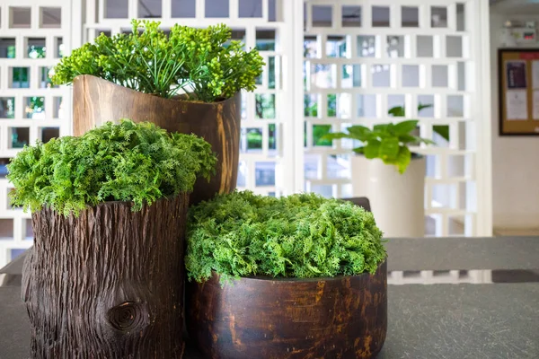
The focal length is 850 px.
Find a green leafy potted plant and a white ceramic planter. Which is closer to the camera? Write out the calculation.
Green leafy potted plant: pixel (109, 239), depth ≈ 95.7 cm
White ceramic planter: pixel (393, 195), depth ≈ 382.6 cm
Depths: 95.7 < 382.6
Closer: green leafy potted plant
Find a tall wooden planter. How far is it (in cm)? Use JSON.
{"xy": [168, 118], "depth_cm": 114.3}
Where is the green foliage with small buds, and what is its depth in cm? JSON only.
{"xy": [168, 61], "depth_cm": 114.2}
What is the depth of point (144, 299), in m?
0.984
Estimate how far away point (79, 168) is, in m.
0.938
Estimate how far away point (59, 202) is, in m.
0.940
